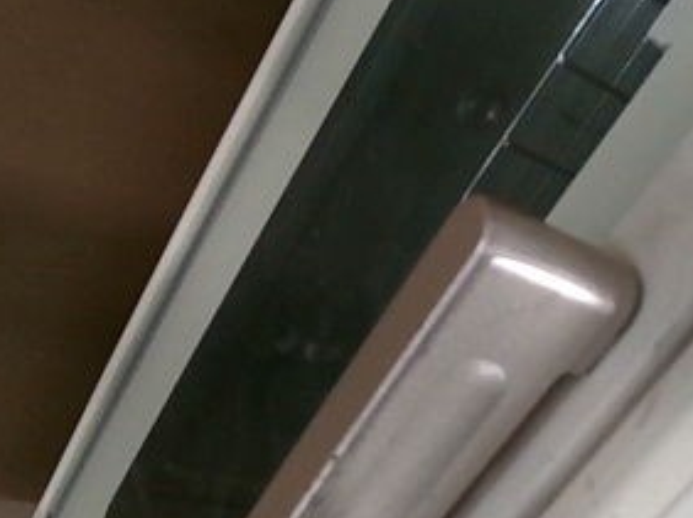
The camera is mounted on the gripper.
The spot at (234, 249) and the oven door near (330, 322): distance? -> 6 cm
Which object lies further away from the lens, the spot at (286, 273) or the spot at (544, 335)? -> The spot at (286, 273)
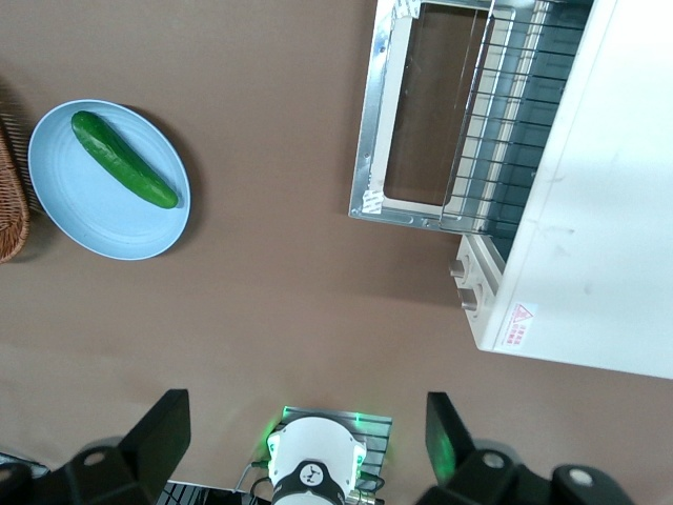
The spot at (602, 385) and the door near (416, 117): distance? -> 54 cm
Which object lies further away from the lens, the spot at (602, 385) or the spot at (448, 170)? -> The spot at (602, 385)
